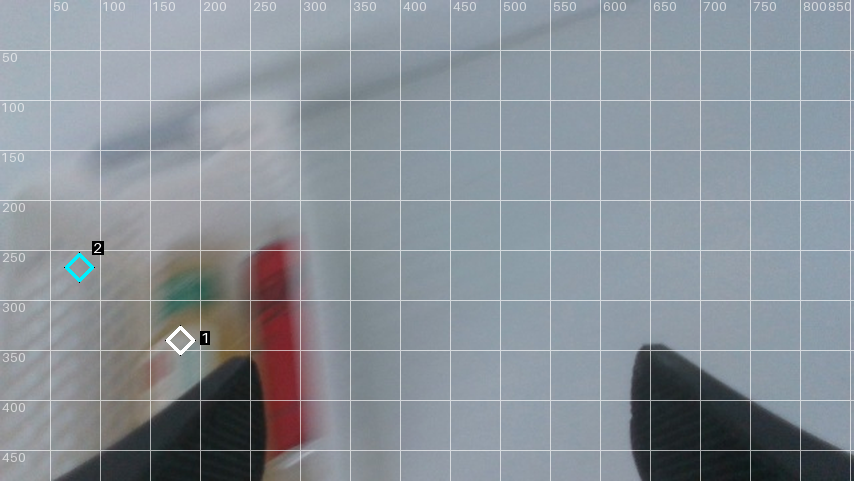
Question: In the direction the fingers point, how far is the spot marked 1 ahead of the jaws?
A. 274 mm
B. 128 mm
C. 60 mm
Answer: A

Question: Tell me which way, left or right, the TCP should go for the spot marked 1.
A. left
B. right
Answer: A

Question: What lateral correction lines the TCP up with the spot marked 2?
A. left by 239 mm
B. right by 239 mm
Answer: A

